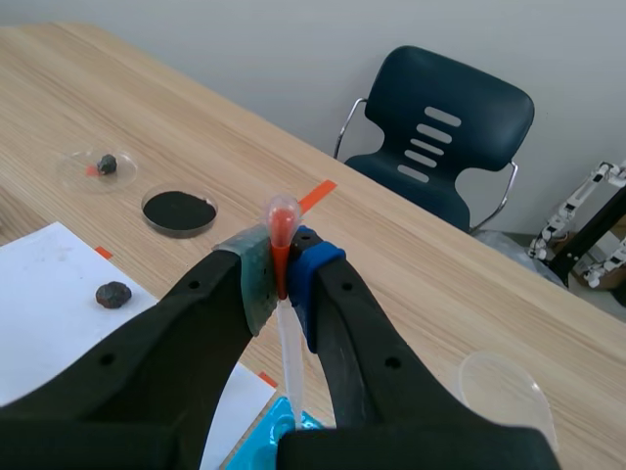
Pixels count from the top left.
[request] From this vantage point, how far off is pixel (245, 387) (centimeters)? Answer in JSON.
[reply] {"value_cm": 33.9}
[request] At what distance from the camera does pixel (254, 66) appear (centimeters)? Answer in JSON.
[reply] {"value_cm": 113.8}
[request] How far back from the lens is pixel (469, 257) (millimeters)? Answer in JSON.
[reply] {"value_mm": 561}
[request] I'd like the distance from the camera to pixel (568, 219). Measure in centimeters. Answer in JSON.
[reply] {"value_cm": 164.1}
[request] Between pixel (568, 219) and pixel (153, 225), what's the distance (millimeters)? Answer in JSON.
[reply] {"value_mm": 1750}
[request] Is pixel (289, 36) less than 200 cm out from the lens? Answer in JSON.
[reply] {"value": true}
